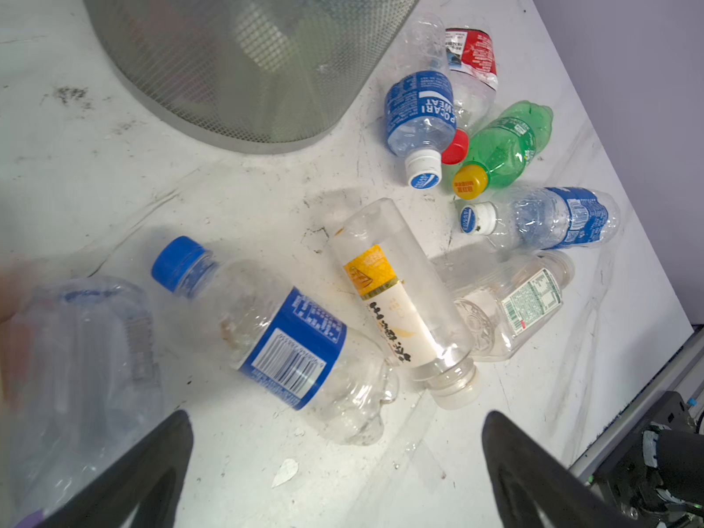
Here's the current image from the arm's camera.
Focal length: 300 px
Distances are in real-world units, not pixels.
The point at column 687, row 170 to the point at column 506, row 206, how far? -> 43.4 cm
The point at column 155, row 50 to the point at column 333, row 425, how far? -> 22.6 cm
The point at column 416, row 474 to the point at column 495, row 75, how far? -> 38.7 cm
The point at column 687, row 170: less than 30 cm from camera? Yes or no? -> no
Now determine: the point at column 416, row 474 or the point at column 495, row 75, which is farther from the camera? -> the point at column 495, row 75
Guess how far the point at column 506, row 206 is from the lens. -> 30.6 cm
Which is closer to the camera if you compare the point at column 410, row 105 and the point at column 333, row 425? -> the point at column 333, row 425
